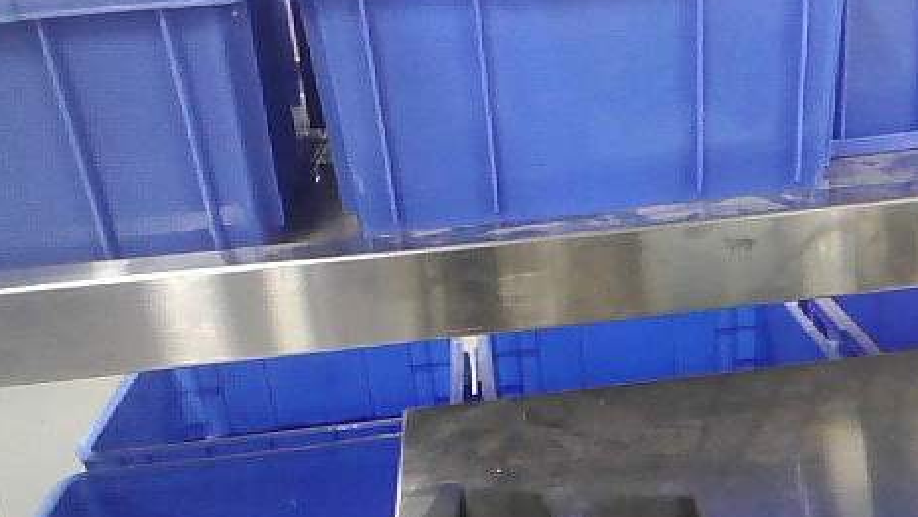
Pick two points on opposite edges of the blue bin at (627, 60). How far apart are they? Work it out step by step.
Real span ≈ 32.5 cm
Opposite edges: (321, 90), (838, 40)
Span in pixels = √((838 - 321)² + (90 - 40)²) = 519 px
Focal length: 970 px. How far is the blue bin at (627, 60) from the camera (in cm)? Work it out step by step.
Distance = focal length · real span / span in pixels = 970 · 32.5 / 519 = 60.7 cm
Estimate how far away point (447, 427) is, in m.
0.594
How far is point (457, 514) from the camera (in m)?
0.109
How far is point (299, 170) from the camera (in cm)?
73.2
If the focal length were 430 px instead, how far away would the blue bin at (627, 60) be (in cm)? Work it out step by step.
Distance = focal length · real span / span in pixels = 430 · 32.5 / 519 = 26.9 cm
